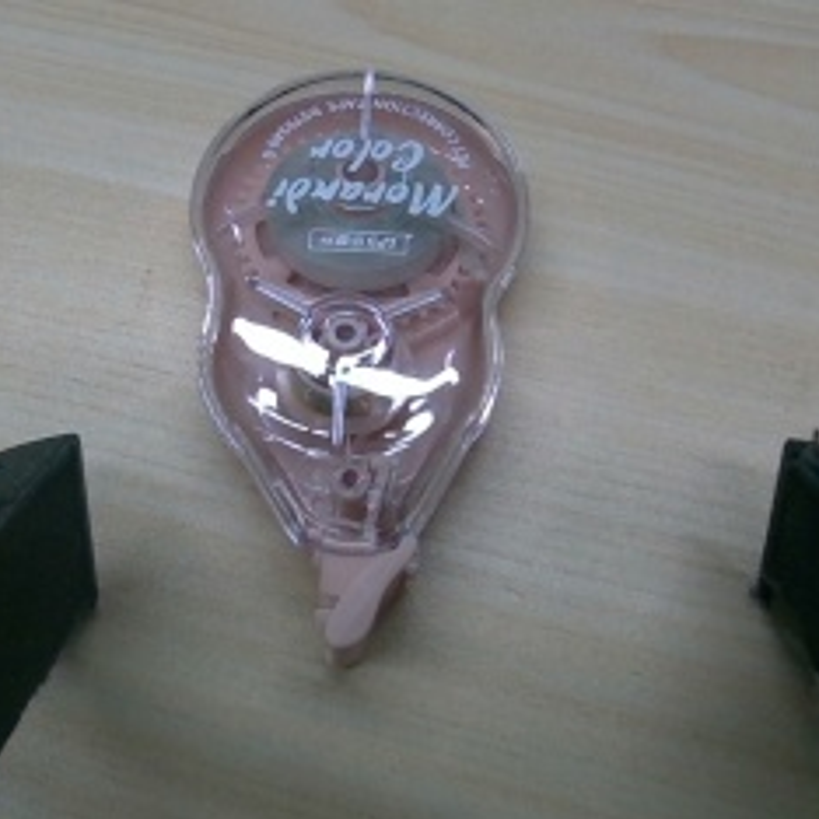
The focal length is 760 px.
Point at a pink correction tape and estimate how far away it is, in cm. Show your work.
Location: (358, 201)
Endpoints: (201, 367), (498, 367)
Size in the image = 498 - 201 = 297 px
Real size ≈ 4.2 cm
Distance from the camera = focal length * real size / size in the image = 760 * 4.2 / 297 = 10.7 cm
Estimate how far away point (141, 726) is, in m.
0.093
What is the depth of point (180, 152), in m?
0.138
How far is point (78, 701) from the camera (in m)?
0.095
